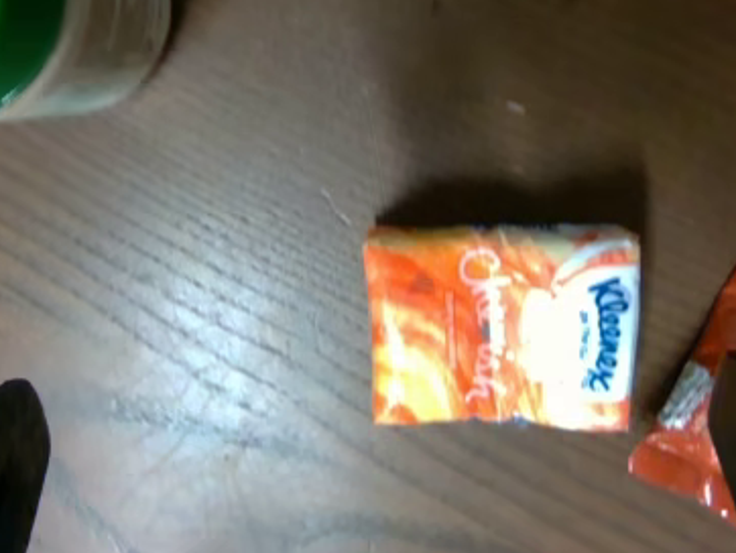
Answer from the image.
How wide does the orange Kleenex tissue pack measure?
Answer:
Something like 68 mm.
